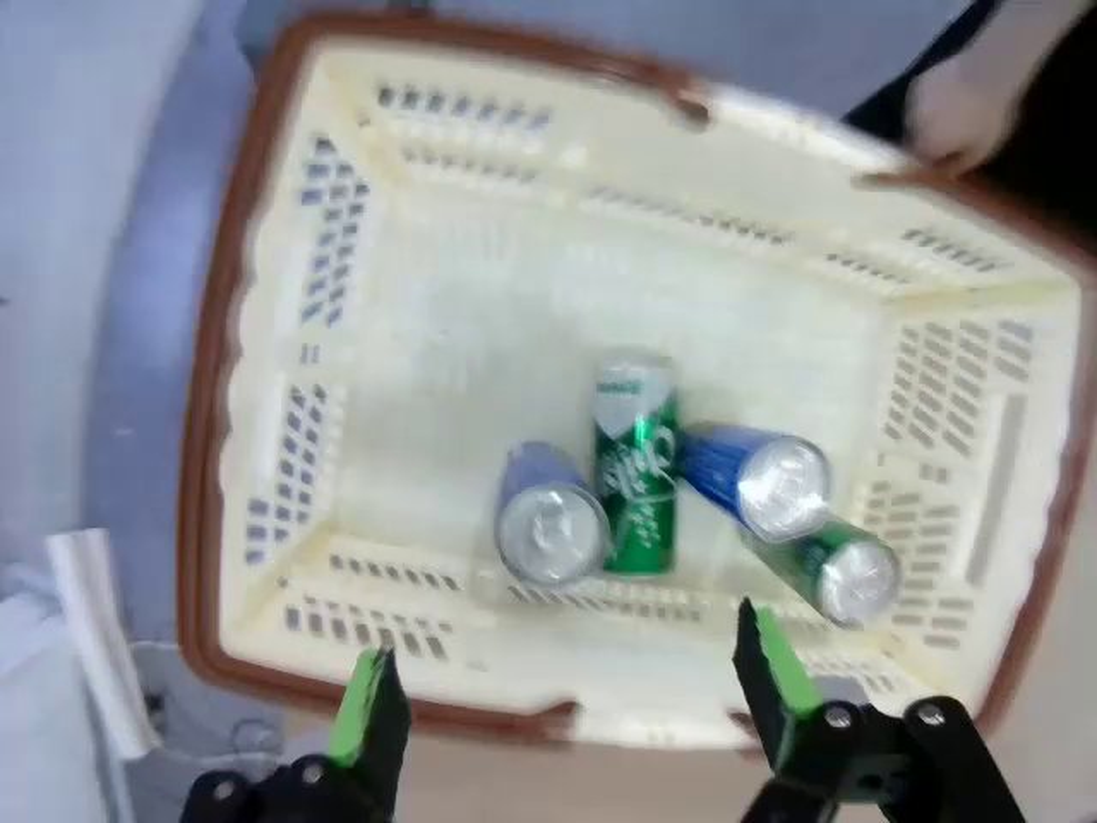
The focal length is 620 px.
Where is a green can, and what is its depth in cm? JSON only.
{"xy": [638, 395], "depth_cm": 35.4}
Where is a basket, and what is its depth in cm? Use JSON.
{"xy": [467, 206], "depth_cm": 38.0}
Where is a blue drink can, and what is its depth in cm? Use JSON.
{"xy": [551, 518], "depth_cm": 27.0}
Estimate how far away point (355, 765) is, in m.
0.093
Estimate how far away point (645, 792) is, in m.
0.442
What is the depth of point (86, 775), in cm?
106.5
